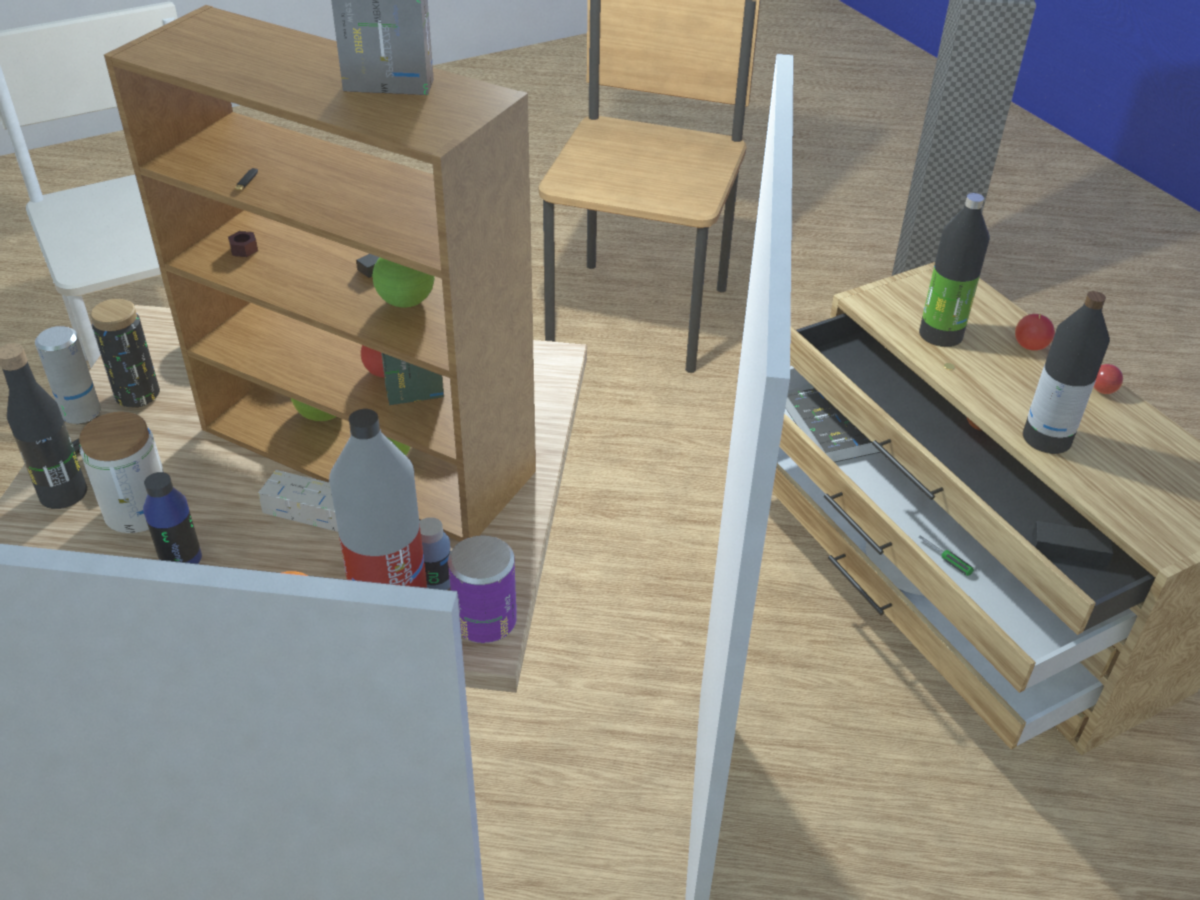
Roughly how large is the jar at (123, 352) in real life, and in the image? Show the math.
Real span ≈ 15.4 cm
Opposite edges: (109, 300), (139, 406)
Span in the image = √((139 - 109)² + (406 - 300)²) = 110 px
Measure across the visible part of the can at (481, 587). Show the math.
Real span ≈ 12.4 cm
Opposite edges: (480, 536), (484, 642)
Span in the image = √((484 - 480)² + (642 - 536)²) = 106 px
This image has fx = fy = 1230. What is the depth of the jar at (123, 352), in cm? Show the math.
Distance = focal length · real span / span in the image = 1230 · 15.4 / 110 = 172.2 cm
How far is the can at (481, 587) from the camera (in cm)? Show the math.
Distance = focal length · real span / span in the image = 1230 · 12.4 / 106 = 143.9 cm
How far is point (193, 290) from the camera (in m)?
1.570
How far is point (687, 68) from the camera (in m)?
3.045
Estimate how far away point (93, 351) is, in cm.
271.7
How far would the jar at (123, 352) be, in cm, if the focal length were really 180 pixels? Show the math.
Distance = focal length · real span / span in the image = 180 · 15.4 / 110 = 25.2 cm
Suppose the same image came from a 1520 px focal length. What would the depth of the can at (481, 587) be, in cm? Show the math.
Distance = focal length · real span / span in the image = 1520 · 12.4 / 106 = 177.8 cm
